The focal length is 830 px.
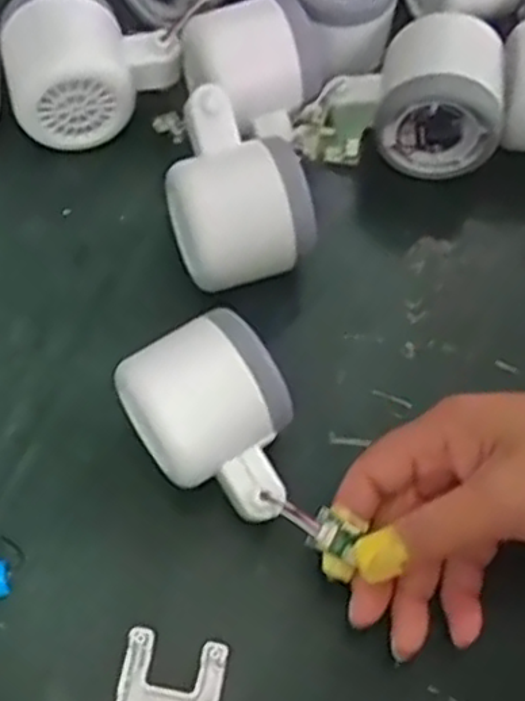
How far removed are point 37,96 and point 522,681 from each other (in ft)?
1.109

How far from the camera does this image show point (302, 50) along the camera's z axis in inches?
15.96

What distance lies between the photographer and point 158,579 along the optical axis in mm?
336

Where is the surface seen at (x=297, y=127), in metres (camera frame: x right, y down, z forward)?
(0.016, -0.104, 0.412)

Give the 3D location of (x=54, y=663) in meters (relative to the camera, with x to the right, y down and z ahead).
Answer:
(-0.084, 0.126, 0.322)

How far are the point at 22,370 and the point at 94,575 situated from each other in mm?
104

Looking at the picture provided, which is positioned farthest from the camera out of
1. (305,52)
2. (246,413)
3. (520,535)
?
(305,52)

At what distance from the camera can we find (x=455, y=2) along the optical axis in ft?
1.508

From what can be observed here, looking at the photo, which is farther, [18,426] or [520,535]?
[18,426]

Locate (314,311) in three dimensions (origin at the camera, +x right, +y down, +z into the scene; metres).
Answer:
(0.024, -0.017, 0.401)

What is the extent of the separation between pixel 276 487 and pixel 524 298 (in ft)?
0.530

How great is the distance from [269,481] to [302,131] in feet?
0.555

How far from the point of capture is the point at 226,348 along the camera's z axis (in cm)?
32.5

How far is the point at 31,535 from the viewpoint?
340 mm

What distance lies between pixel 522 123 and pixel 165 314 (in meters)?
0.201

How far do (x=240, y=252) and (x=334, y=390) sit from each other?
7.5 centimetres

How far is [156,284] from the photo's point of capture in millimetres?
396

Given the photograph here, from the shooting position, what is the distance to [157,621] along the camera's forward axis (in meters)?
0.331

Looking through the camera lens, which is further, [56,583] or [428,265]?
[428,265]

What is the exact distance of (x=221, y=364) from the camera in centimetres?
32.2

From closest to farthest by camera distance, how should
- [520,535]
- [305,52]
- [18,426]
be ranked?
[520,535] < [18,426] < [305,52]

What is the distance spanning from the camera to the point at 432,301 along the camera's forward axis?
407 millimetres

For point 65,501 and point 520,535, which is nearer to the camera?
point 520,535
